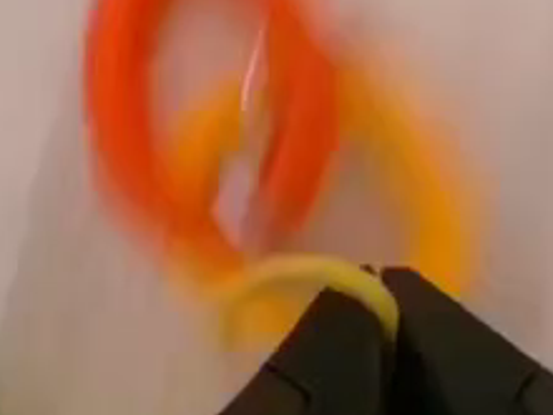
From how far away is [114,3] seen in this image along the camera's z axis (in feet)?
0.456

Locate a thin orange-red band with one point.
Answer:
(204, 84)

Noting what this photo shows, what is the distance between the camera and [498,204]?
13.6cm

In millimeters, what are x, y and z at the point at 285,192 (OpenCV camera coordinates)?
(2, -3, 133)

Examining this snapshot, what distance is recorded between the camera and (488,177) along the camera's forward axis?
0.136 m

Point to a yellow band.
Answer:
(368, 287)

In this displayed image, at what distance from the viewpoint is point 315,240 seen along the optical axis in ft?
0.454

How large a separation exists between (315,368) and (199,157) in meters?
0.066

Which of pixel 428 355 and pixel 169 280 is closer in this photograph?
pixel 428 355

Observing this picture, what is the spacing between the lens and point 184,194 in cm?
13.6

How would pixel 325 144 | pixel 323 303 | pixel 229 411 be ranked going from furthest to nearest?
pixel 325 144, pixel 323 303, pixel 229 411

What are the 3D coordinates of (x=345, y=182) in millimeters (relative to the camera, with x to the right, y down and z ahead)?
(12, -4, 138)

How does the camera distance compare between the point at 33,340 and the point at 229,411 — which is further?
the point at 33,340

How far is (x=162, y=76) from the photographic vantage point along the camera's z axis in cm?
14.0

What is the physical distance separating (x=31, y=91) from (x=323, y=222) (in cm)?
5.6

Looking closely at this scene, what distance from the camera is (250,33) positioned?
13.9 cm

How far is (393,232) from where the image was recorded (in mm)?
137

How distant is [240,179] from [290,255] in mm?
15
